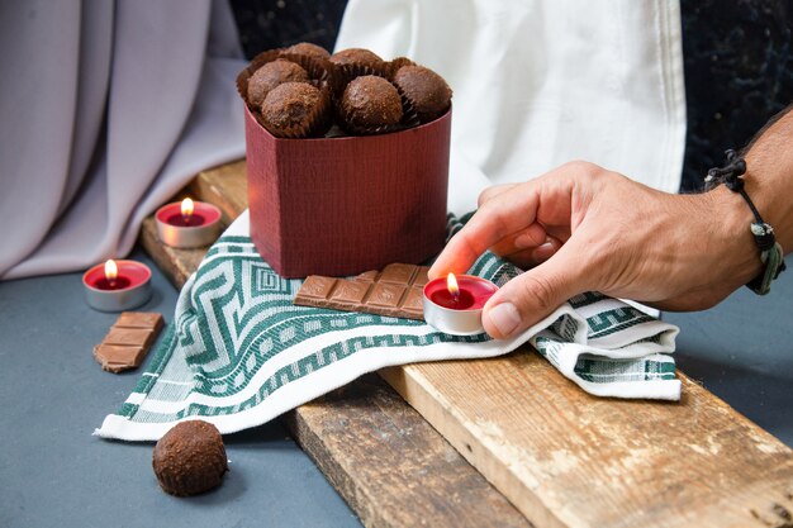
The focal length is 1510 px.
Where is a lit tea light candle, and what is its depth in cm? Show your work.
Position in the image: (457, 303)
Endpoints: (425, 315), (497, 289)
Size in pixels = √((497 - 425)² + (315 - 289)²) = 77 px
Physical size ≈ 4.0 cm
Depth = focal length · physical size / size in pixels = 1510 · 4.0 / 77 = 78.4 cm
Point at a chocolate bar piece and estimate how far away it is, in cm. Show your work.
Position in the image: (369, 291)
Endpoints: (295, 295), (422, 290)
Size in pixels = √((422 - 295)² + (295 - 290)²) = 127 px
Physical size ≈ 6.9 cm
Depth = focal length · physical size / size in pixels = 1510 · 6.9 / 127 = 82.0 cm
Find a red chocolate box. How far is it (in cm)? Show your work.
Position in the image: (348, 198)
Endpoints: (250, 208), (445, 190)
Size in pixels = √((445 - 250)² + (208 - 190)²) = 196 px
Physical size ≈ 10.8 cm
Depth = focal length · physical size / size in pixels = 1510 · 10.8 / 196 = 83.2 cm
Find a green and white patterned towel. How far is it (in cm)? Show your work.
Position in the image: (328, 350)
Endpoints: (156, 355), (673, 339)
Size in pixels = √((673 - 156)² + (355 - 339)²) = 517 px
Physical size ≈ 26.9 cm
Depth = focal length · physical size / size in pixels = 1510 · 26.9 / 517 = 78.6 cm
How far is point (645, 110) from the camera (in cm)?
96.3
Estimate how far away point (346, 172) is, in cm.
81.9
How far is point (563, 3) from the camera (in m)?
0.97
